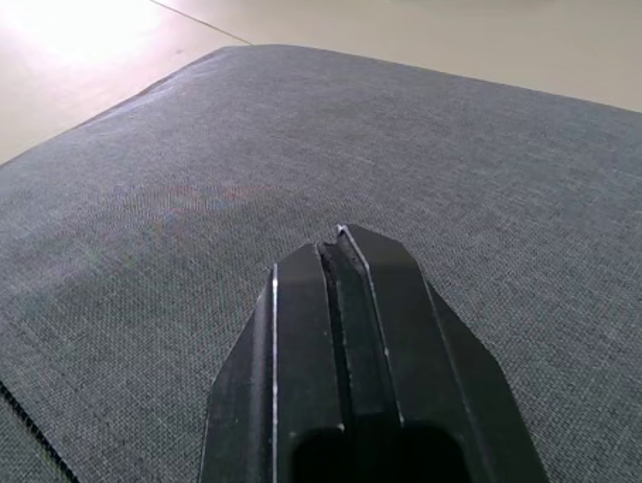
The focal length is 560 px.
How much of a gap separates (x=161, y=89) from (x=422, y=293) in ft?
0.659

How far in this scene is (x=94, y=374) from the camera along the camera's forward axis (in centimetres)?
10.6

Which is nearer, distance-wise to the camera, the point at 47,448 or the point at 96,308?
the point at 47,448

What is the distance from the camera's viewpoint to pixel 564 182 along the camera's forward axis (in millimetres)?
146

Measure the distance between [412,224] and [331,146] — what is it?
4.9 cm

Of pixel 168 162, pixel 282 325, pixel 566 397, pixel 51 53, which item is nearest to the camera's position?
pixel 282 325

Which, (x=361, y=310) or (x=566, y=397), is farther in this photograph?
(x=566, y=397)

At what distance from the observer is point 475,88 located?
0.195m

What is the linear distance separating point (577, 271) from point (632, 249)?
0.015 m

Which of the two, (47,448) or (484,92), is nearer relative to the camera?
(47,448)

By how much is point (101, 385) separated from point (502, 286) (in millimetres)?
81

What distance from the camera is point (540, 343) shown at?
0.105m

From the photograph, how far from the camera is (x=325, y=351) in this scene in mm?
62

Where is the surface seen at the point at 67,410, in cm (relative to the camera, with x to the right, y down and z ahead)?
(-4.7, 3.1, 10.1)

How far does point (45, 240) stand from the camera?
0.491 ft

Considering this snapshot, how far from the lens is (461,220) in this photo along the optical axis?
136 millimetres

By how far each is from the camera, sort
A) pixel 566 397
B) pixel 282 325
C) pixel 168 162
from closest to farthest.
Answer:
pixel 282 325 → pixel 566 397 → pixel 168 162

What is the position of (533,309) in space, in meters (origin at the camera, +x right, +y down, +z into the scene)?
(0.041, 0.013, 0.111)

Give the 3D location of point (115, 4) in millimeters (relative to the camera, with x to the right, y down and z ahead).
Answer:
(-181, -207, 463)

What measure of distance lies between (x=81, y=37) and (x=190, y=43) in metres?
0.106

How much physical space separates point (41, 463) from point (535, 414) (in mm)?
85

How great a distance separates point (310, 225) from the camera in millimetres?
138

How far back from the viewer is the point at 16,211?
0.548 ft
